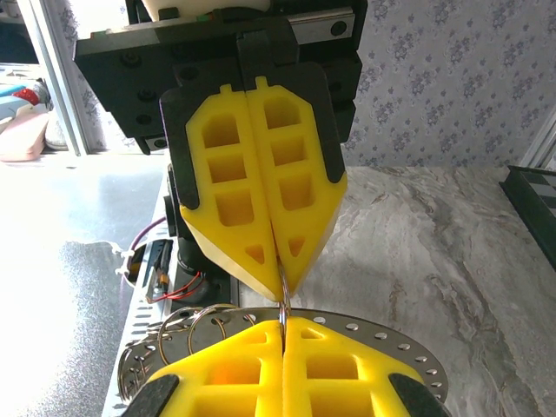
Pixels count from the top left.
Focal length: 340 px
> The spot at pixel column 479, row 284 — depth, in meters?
0.474 m
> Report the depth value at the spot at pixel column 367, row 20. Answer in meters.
0.591 m
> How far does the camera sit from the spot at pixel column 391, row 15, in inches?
23.2 in
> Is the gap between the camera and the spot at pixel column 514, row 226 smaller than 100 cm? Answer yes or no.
yes
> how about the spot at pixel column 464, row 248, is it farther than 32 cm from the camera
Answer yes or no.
yes
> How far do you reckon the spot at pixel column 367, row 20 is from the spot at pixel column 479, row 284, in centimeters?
47.1 cm
